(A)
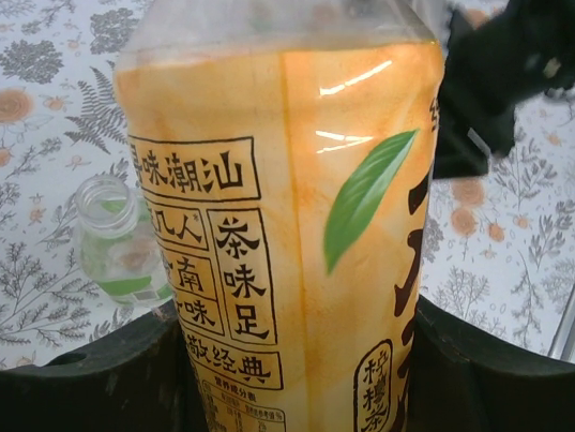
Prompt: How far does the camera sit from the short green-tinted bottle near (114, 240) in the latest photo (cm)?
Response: 24.5cm

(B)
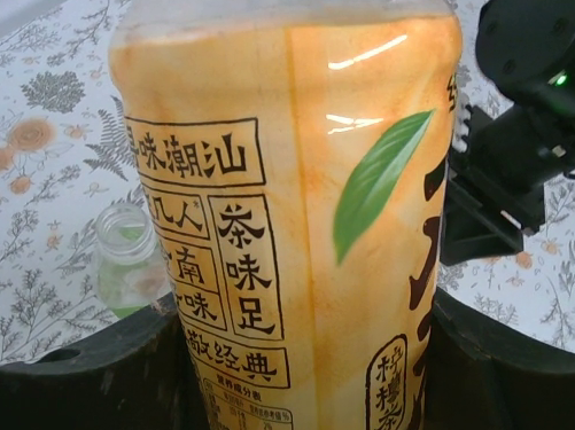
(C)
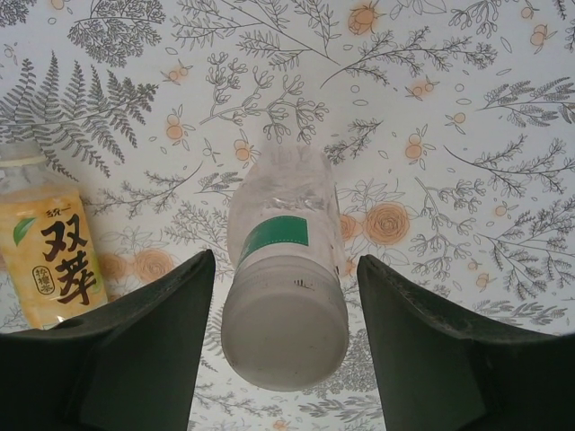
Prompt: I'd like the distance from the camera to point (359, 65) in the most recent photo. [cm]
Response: 26.7cm

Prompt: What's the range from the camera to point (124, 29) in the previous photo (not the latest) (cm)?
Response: 7.0cm

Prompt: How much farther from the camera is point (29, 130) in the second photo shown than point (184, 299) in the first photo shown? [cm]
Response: 38.6cm

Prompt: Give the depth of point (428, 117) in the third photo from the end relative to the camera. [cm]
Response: 6.7cm

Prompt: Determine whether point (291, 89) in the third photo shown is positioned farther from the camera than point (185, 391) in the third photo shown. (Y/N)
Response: Y

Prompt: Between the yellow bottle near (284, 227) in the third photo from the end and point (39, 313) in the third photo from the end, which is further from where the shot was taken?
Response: point (39, 313) in the third photo from the end

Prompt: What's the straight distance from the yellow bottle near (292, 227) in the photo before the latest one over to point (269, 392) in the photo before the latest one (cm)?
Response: 3.5cm

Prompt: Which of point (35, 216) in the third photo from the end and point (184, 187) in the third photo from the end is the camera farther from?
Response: point (35, 216) in the third photo from the end

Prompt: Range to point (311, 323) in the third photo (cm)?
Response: 11.1cm

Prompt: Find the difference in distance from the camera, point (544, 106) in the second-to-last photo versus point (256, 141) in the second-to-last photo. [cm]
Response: 16.3cm

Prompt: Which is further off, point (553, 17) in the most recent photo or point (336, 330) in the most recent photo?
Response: point (553, 17) in the most recent photo

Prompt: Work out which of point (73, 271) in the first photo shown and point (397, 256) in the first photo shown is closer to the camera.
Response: point (397, 256) in the first photo shown

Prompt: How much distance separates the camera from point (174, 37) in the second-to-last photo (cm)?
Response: 6.2cm

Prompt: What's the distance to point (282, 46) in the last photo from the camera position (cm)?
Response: 26.4cm

